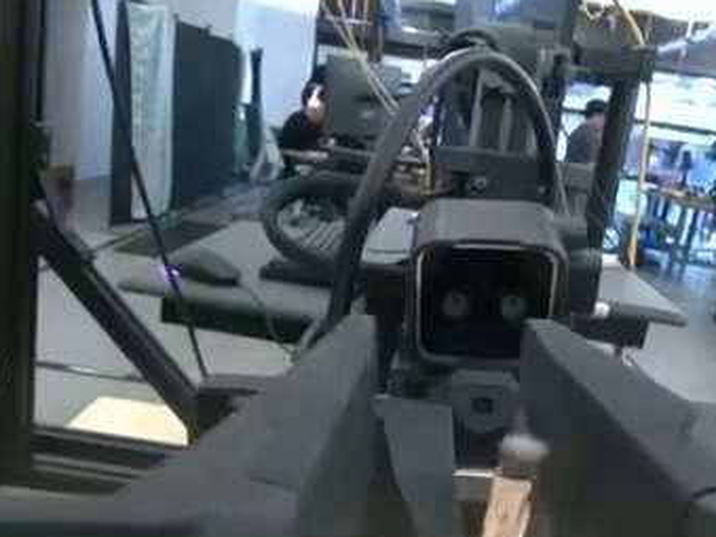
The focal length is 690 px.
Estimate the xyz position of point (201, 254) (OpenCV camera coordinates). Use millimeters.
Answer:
(-231, -20, 1037)

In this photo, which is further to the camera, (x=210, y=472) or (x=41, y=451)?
(x=41, y=451)

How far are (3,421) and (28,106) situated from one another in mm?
249

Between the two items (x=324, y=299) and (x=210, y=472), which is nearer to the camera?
(x=210, y=472)

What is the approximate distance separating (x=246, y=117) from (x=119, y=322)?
5436mm

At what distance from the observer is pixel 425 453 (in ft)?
0.606

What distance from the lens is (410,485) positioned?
17.6cm

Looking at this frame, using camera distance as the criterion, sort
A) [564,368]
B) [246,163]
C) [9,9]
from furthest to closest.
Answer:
[246,163]
[9,9]
[564,368]

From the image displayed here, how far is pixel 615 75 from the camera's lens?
1.168 meters

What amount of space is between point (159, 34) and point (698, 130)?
4.065m

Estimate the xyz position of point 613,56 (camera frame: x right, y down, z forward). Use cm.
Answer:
(44.0, -36.4, 115.1)

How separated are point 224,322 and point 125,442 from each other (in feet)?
1.073

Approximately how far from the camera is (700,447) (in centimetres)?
6.5

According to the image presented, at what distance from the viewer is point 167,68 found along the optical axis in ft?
16.822

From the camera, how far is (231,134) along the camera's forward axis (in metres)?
5.704

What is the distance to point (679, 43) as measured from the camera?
496.7 cm

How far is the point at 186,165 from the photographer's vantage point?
5.380m

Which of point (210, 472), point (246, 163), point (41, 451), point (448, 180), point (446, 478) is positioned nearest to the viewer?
point (210, 472)

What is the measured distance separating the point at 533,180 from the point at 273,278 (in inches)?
31.72

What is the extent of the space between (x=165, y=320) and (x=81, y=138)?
4846 millimetres

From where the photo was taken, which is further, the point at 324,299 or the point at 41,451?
the point at 324,299

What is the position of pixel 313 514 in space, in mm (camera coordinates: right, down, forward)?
(-4, 23, 65)

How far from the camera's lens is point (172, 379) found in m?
0.543
